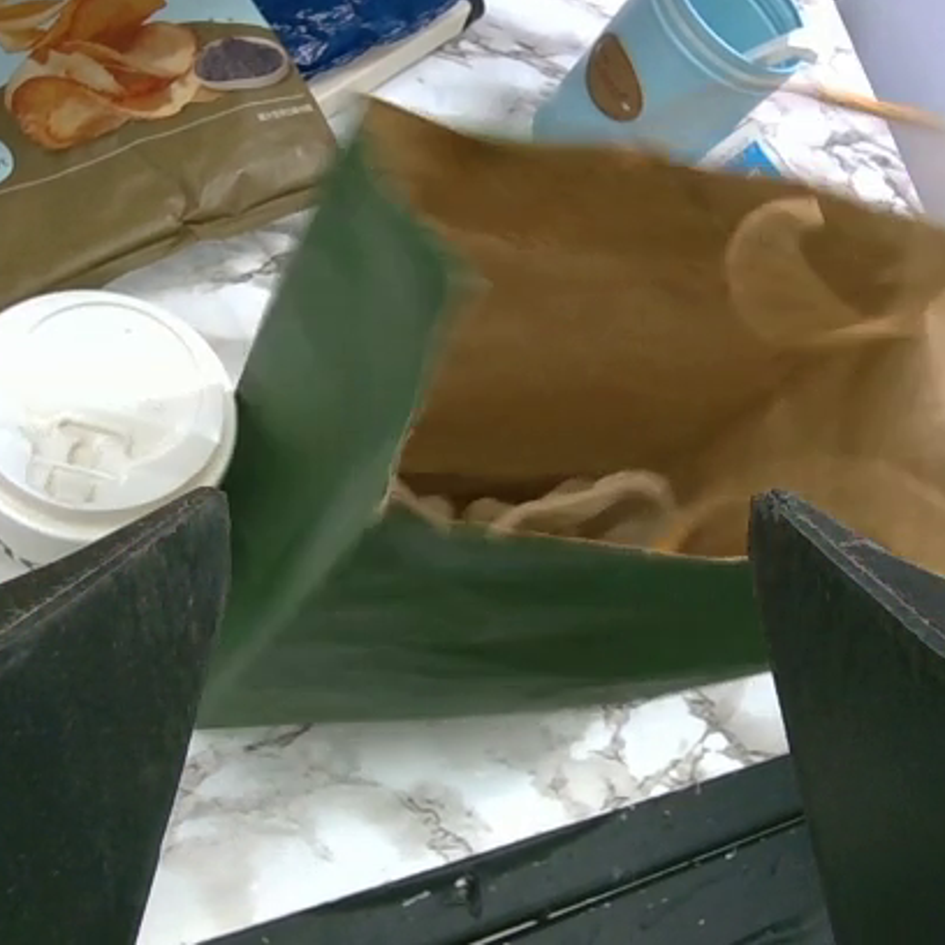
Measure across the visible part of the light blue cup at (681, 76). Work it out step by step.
Physical size ≈ 10.0 cm
Endpoints: (612, 21), (740, 123)
Size in the image = √((740 − 612)² + (123 − 21)²) = 164 px
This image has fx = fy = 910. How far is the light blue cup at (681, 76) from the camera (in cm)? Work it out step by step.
Distance = focal length × physical size ÷ size in the image = 910 × 10.0 ÷ 164 = 55.5 cm
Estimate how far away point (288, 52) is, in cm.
46.3
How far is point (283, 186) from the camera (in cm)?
43.9
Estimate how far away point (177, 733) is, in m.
0.126
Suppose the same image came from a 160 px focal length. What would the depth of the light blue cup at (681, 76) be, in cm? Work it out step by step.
Distance = focal length × physical size ÷ size in the image = 160 × 10.0 ÷ 164 = 9.8 cm
